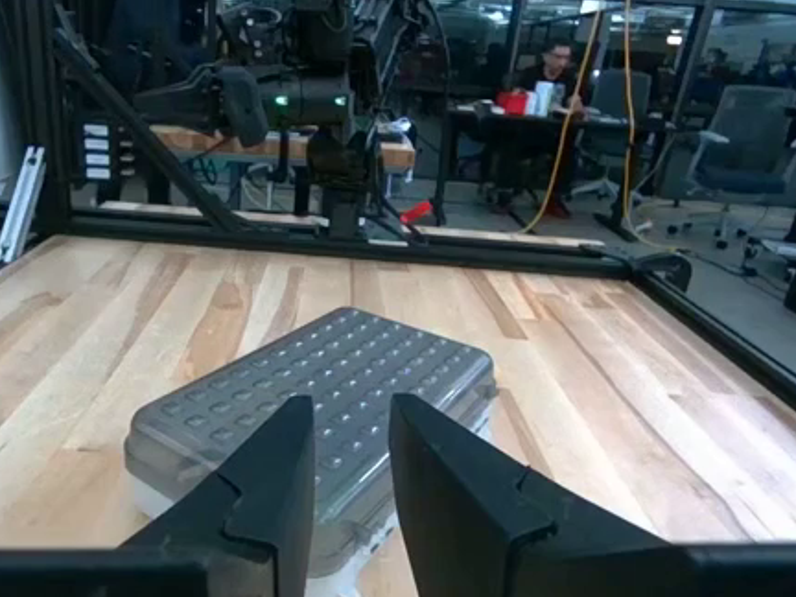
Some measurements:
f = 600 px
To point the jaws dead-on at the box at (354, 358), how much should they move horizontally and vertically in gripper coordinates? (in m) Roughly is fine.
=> right by 0.02 m, then down by 0.09 m
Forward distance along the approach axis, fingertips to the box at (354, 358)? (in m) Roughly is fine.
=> 0.25 m
